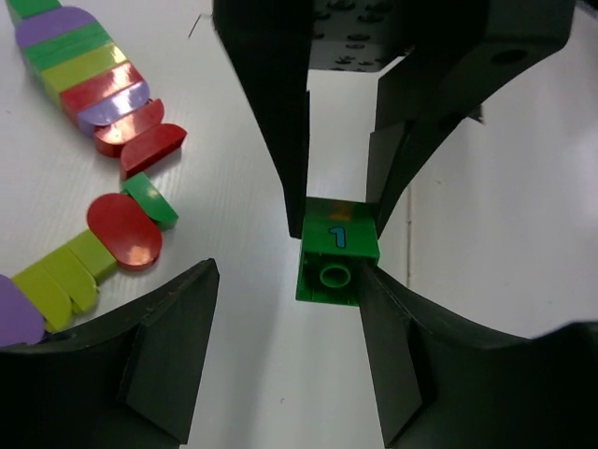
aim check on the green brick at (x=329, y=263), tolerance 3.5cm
Yes

